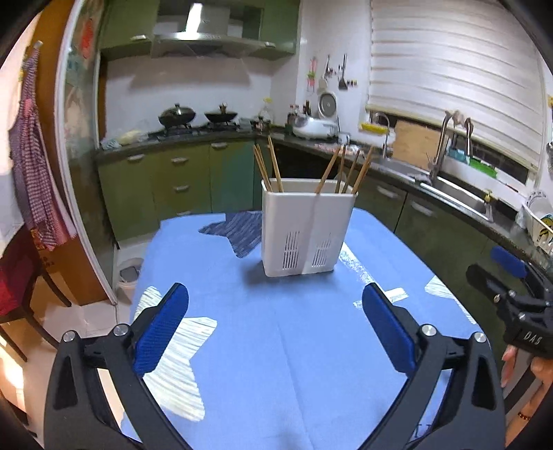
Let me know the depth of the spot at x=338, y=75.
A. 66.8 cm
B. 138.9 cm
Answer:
B. 138.9 cm
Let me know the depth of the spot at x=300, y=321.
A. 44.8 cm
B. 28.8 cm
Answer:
B. 28.8 cm
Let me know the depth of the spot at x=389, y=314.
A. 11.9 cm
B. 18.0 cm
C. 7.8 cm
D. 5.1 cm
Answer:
C. 7.8 cm
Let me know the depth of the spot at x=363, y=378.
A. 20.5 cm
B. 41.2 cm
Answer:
A. 20.5 cm
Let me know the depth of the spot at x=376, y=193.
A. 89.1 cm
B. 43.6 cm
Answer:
A. 89.1 cm
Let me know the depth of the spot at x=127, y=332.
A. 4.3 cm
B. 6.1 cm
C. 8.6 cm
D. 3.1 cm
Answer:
B. 6.1 cm
